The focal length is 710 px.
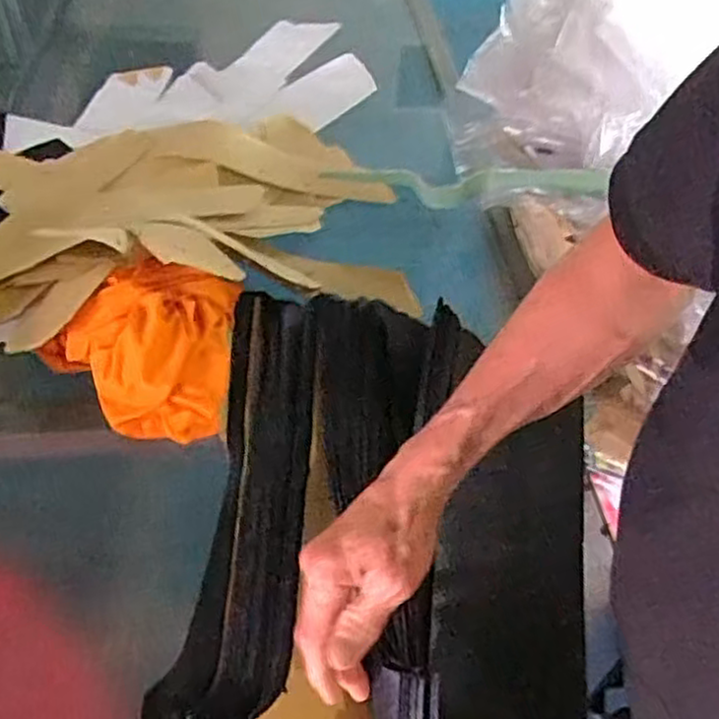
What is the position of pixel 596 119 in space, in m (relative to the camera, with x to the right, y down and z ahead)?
(0.214, -0.216, 0.638)

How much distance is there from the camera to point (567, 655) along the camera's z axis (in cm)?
51.4

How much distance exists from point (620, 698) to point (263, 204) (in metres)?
0.600

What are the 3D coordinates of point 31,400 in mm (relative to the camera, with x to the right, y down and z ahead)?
(-297, 37, 639)

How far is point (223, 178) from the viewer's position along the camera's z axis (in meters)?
0.819

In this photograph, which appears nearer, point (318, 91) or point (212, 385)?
point (212, 385)

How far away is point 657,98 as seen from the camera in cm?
62.3

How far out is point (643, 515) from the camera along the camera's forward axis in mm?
411

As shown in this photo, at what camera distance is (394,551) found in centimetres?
40.3

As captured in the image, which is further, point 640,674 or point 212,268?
point 212,268

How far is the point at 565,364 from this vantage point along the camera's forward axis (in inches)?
16.90

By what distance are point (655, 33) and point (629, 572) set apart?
1.584 ft

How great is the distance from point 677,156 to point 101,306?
0.462 m

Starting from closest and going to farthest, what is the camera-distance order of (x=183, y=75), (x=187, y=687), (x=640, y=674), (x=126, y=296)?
(x=640, y=674)
(x=187, y=687)
(x=126, y=296)
(x=183, y=75)

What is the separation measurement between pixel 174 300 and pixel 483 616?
1.183 feet

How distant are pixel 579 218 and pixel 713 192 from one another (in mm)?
317

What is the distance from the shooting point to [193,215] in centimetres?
75.7

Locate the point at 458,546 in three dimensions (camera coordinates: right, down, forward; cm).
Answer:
(7.5, 14.1, 53.4)

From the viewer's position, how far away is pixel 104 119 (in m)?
0.919

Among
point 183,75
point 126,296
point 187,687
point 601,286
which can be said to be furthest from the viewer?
point 183,75

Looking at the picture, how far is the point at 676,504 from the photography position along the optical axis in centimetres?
36.8

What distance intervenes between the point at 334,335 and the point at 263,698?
12.99 inches

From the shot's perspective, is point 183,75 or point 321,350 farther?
point 183,75
